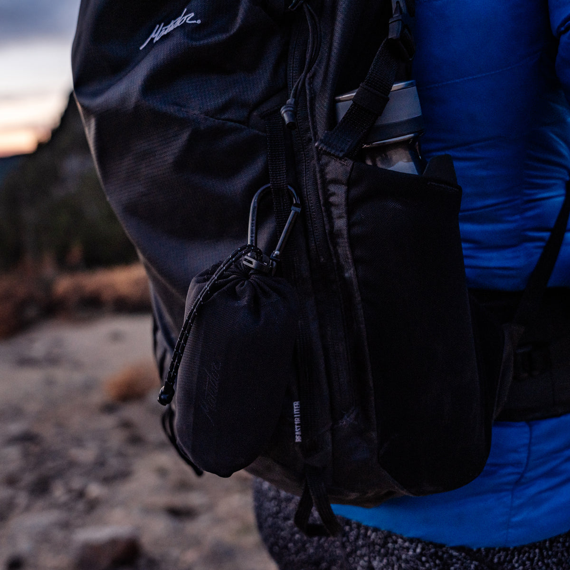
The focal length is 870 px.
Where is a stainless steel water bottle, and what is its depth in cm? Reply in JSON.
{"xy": [393, 131], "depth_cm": 61.2}
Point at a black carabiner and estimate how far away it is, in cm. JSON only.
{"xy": [282, 240], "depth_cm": 62.7}
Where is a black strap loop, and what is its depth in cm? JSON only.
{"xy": [277, 167], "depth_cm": 62.6}
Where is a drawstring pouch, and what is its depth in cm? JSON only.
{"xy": [233, 358], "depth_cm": 59.8}
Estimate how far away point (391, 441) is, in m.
0.638
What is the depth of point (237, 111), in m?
0.636
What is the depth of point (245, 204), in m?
0.645
